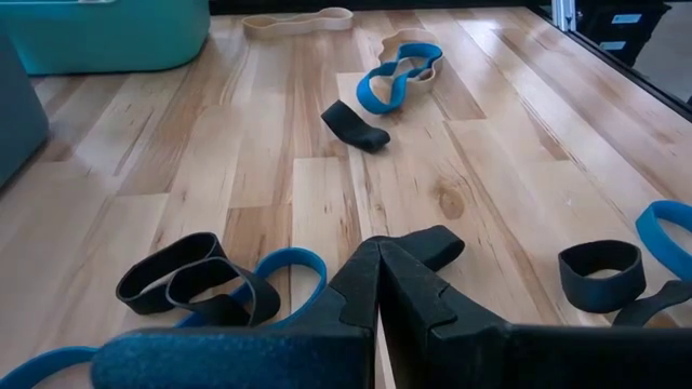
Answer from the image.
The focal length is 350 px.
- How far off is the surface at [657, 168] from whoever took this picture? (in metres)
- It's 0.270 metres away.
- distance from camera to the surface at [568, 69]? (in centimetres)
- Around 39.1 centimetres.
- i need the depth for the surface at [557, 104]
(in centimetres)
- Its depth is about 33.8 centimetres.
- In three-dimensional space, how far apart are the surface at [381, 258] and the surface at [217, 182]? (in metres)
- Roughly 0.198 metres.
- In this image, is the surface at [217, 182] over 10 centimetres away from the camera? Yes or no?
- Yes.
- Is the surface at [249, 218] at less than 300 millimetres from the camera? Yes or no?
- Yes.
